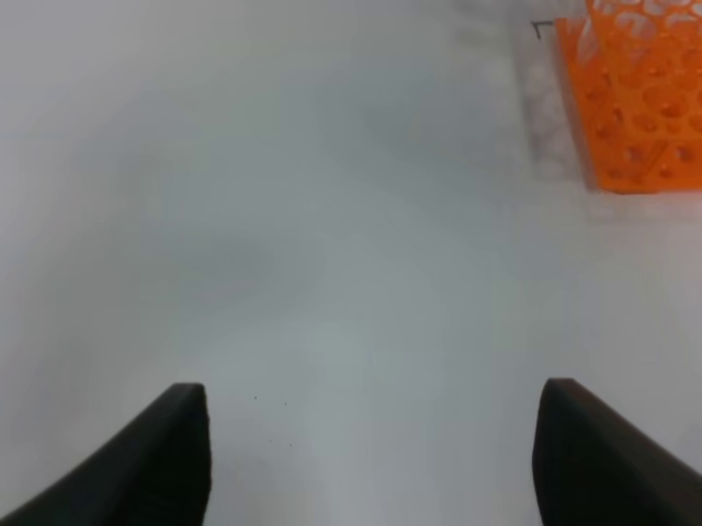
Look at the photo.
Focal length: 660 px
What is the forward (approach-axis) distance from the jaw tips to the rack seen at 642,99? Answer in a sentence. Measured along the approach axis, the fingertips are short of the rack seen at 642,99 by 31.4 centimeters.
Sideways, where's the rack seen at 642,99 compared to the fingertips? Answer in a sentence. The off-center distance of the rack seen at 642,99 from the gripper centerline is 17.3 centimeters to the right.
